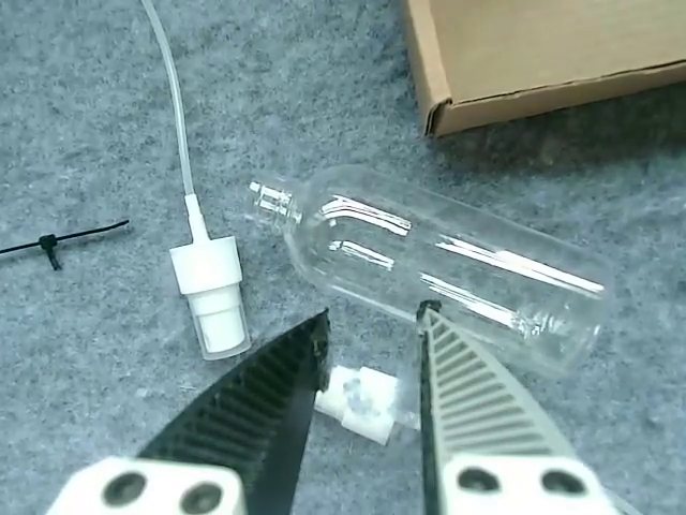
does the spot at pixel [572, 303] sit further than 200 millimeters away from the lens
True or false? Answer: false
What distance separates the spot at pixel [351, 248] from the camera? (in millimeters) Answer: 176
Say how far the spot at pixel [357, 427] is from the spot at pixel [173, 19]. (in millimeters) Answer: 162
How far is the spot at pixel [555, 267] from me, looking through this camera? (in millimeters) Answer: 168
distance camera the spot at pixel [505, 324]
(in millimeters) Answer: 171
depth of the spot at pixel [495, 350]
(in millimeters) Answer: 172
